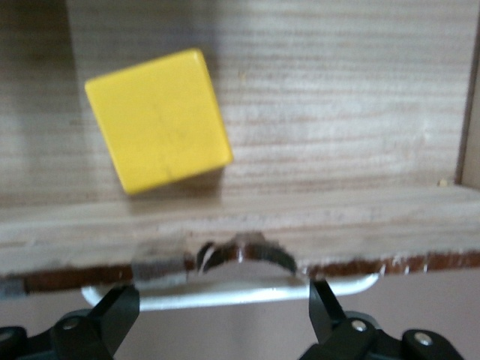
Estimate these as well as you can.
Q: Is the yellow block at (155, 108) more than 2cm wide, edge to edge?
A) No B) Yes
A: B
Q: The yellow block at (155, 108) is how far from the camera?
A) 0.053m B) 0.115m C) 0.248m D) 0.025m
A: B
